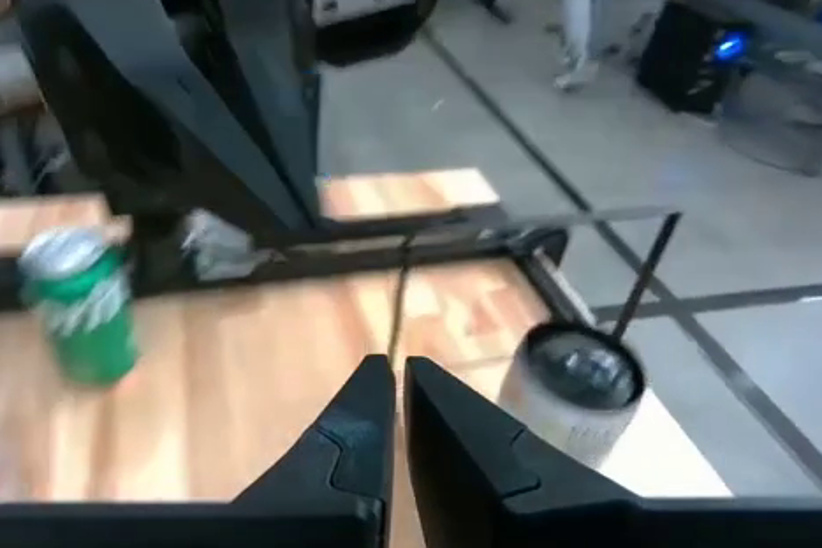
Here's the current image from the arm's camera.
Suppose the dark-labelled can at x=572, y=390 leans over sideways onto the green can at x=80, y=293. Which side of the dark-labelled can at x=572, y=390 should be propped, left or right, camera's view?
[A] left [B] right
[A] left
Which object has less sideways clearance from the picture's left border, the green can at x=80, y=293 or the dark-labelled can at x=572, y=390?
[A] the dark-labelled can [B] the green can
[B] the green can
